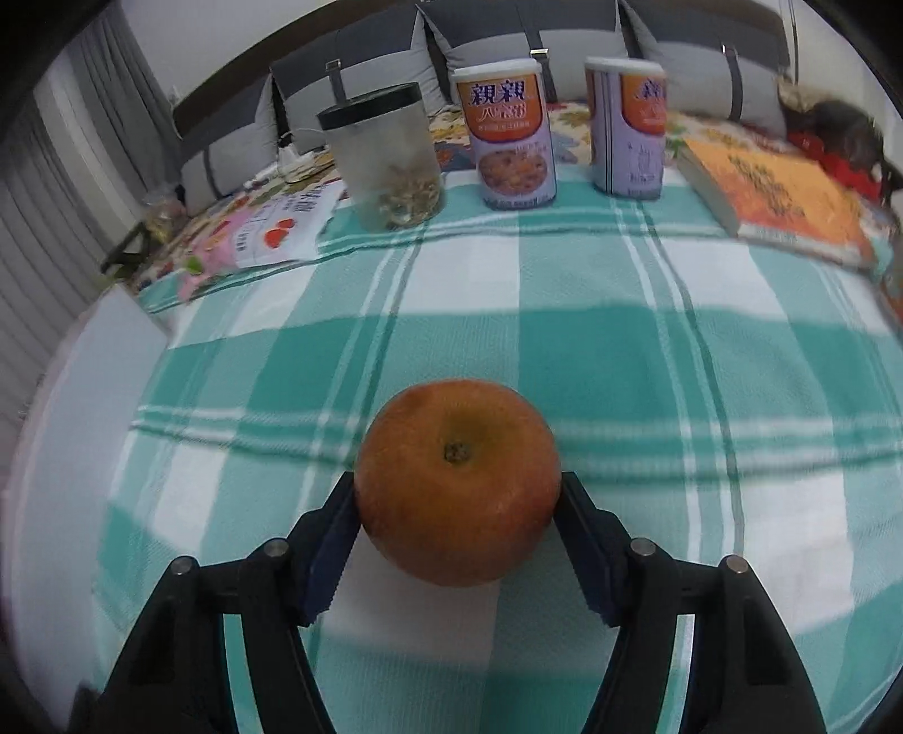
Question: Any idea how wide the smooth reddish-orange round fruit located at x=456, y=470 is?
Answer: About 5.9 centimetres.

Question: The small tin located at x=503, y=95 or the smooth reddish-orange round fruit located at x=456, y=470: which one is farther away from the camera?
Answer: The small tin is further.

